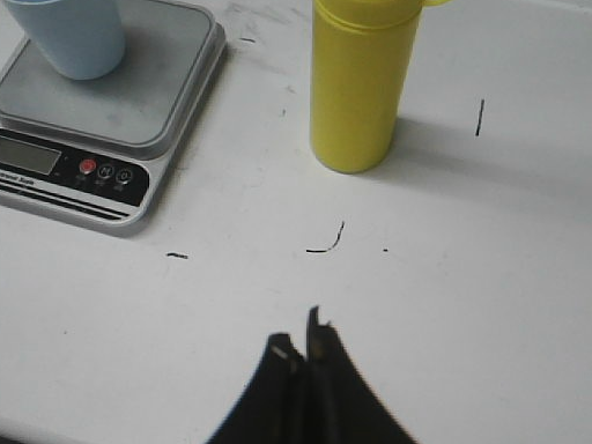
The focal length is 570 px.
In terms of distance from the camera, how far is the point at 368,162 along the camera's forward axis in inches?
16.92

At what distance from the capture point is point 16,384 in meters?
0.361

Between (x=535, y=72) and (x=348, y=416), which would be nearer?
(x=348, y=416)

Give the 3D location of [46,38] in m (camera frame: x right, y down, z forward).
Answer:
(-0.167, -0.123, 0.384)

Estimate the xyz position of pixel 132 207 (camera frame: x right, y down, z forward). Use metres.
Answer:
(-0.115, -0.010, 0.399)

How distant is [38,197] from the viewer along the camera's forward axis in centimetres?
40.6

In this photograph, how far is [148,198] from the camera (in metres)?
0.403

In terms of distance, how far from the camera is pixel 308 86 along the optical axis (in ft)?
1.571

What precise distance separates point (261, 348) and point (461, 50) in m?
0.312

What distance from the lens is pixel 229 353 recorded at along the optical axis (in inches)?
14.63

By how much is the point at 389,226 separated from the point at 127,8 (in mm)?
276

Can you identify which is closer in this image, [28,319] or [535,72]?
[28,319]

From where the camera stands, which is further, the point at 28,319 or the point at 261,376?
the point at 28,319

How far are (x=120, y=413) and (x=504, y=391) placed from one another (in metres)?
0.239

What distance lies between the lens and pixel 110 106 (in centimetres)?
42.0

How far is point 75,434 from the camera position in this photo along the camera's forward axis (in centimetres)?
34.7

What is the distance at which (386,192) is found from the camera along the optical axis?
430 millimetres

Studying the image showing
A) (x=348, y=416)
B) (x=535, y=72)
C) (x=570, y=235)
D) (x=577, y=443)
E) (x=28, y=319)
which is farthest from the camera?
(x=535, y=72)

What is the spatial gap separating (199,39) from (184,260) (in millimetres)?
179

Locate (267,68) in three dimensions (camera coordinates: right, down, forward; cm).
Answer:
(-2.4, -13.1, 48.7)

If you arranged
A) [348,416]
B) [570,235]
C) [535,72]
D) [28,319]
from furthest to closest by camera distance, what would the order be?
[535,72], [570,235], [28,319], [348,416]

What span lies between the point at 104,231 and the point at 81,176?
0.142ft
